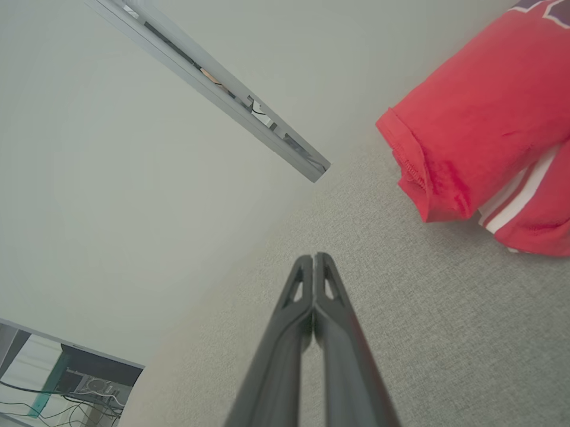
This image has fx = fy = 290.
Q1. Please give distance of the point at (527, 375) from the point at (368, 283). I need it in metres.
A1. 0.132m.

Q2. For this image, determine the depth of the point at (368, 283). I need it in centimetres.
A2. 25.3cm.

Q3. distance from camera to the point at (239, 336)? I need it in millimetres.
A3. 381mm.

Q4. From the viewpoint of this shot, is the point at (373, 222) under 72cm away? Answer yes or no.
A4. Yes.

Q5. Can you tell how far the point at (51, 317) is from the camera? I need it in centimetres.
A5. 96.3cm.

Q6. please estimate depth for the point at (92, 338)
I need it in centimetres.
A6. 102.3cm.

